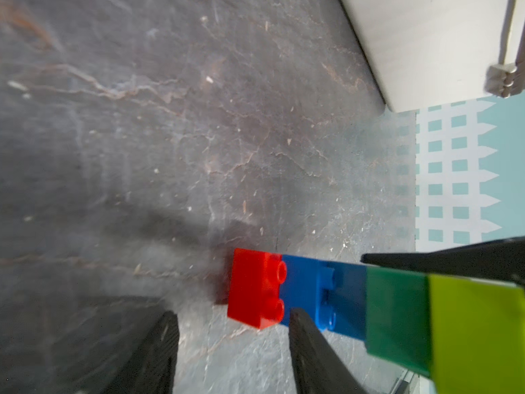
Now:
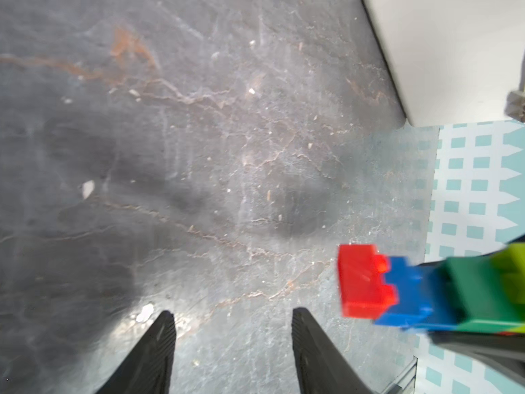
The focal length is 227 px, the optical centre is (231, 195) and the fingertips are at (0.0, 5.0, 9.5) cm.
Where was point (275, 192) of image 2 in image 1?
[252, 202]
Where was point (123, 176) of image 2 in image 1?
[9, 214]
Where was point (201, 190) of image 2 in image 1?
[148, 214]
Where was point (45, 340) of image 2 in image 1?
out of view
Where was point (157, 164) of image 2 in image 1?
[71, 187]
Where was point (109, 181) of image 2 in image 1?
out of view
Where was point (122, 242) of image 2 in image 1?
[17, 314]
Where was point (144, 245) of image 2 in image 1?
[59, 310]
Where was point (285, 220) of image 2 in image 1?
[269, 233]
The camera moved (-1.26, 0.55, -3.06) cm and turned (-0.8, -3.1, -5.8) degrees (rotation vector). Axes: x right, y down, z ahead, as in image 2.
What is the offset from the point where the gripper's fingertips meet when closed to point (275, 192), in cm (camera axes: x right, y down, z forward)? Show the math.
Match in image 1: (252, 202)
Lens distortion: small
With the camera's turn undone = (252, 202) rotated by (0.8, 3.1, 5.8) degrees = (264, 202)
Disparity in x = 264 - 275 = -11 px
Pixels from centre = 264 - 231 = 33 px
Depth = (focal length * move right - pixels from centre * move ahead) / disparity = (227 * (-1.26) - 33 * (-3.06)) / (-11) = (-286.02 - (-100.98)) / (-11) = -185.04 / (-11) = 16.8 cm
Right of the camera = (x - centre x) * depth / focal length = (275 - 231) * 16.8 / 227 = 3.3 cm
Down from the camera = (y - centre y) * depth / focal length = (192 - 195) * 16.8 / 227 = -0.2 cm
From the fingertips = (right, down, depth) - fingertips = (3.3, -0.2, 16.8) - (0.0, 5.0, 9.5) = (3.3, -5.2, 7.3) cm
Between the fingers? no
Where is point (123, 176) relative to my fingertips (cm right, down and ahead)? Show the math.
Match in image 1: (9, 214)
Lens distortion: small
With the camera's turn undone = (9, 214) rotated by (0.8, 3.1, 5.8) degrees = (31, 189)
Disparity in x = 31 - 123 = -92 px
Pixels from centre = 31 - 231 = -200 px
Depth = (focal length * move right - pixels from centre * move ahead) / disparity = (227 * (-1.26) - (-200) * (-3.06)) / (-92) = (-286.02 - 612) / (-92) = -898.02 / (-92) = 9.8 cm
Right of the camera = (x - centre x) * depth / focal length = (123 - 231) * 9.8 / 227 = -4.7 cm
Down from the camera = (y - centre y) * depth / focal length = (176 - 195) * 9.8 / 227 = -0.8 cm
From the fingertips = (right, down, depth) - fingertips = (-4.7, -0.8, 9.8) - (0.0, 5.0, 9.5) = (-4.7, -5.8, 0.3) cm
Between the fingers? no
